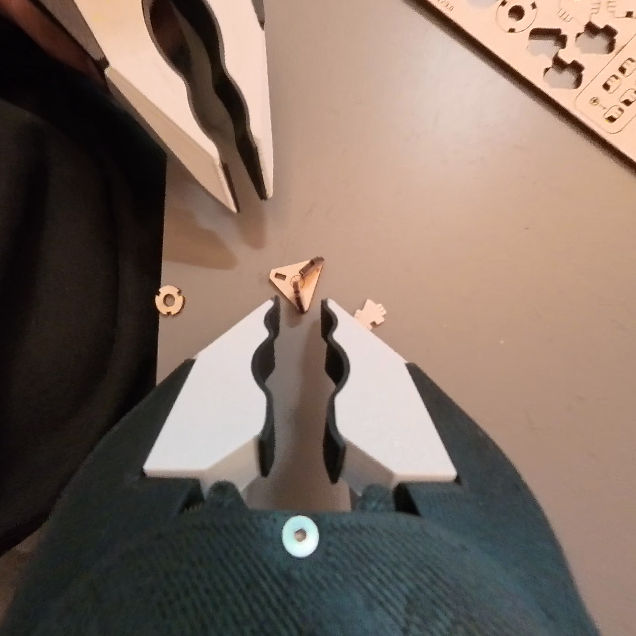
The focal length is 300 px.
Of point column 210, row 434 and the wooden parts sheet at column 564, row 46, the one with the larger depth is the wooden parts sheet at column 564, row 46.
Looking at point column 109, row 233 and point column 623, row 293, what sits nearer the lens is point column 623, row 293.
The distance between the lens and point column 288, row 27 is 17 centimeters.
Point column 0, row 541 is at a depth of 17 centimeters.
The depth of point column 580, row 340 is 16 centimeters.
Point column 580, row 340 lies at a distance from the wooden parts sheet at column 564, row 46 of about 14 centimeters.
